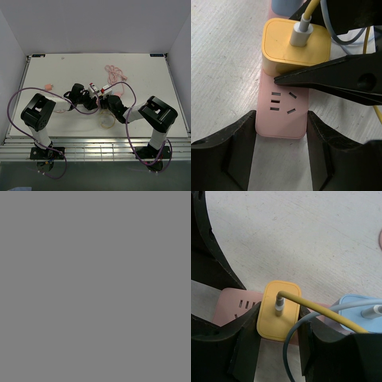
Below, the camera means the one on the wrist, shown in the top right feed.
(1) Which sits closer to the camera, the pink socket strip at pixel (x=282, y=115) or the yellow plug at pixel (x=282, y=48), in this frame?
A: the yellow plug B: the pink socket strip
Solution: A
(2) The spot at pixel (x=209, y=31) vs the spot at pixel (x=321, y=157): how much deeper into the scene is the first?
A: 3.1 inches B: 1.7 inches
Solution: A
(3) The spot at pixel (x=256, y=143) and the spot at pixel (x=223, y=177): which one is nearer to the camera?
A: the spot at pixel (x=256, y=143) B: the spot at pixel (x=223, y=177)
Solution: B
